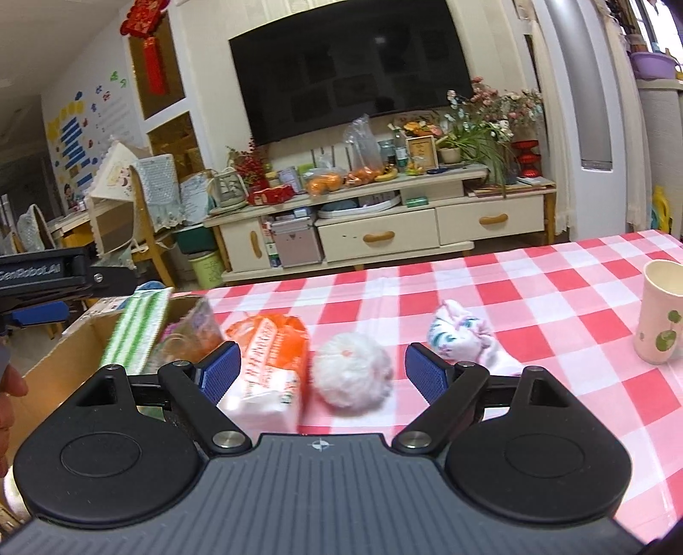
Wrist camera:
> From where this photo was taken, how far away is the white fluffy ball @ <352, 369>? (Unit: millimeters)
From the lens, the white fluffy ball @ <352, 369> is about 239 millimetres away.
> Pick the farther one: pixel <416, 134> or the red-and-white checked table @ <534, 290>.
Between pixel <416, 134> and the red-and-white checked table @ <534, 290>, the greater distance from the camera belongs to pixel <416, 134>.
> How far is the box @ <81, 342> from where the picture was taken? (Unit: millimeters)
From the viewpoint of this photo, the box @ <81, 342> is 315 millimetres away.
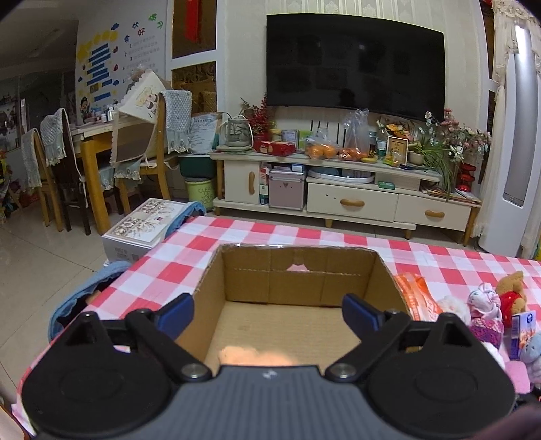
> From where this photo was taken, how far away is the cardboard box @ <298, 271>? (Unit: millimeters)
From the lens, the cardboard box @ <298, 271> is about 329 millimetres away.
> Pick the farther one: pixel <282, 175> or pixel <226, 325>.
Between pixel <282, 175> and pixel <226, 325>, the greater distance from the camera belongs to pixel <282, 175>.
> How far is pixel <300, 95> from where the picture was taken? (Unit: millimeters)
From the viewpoint of this photo, pixel <300, 95> is 1388 millimetres away.
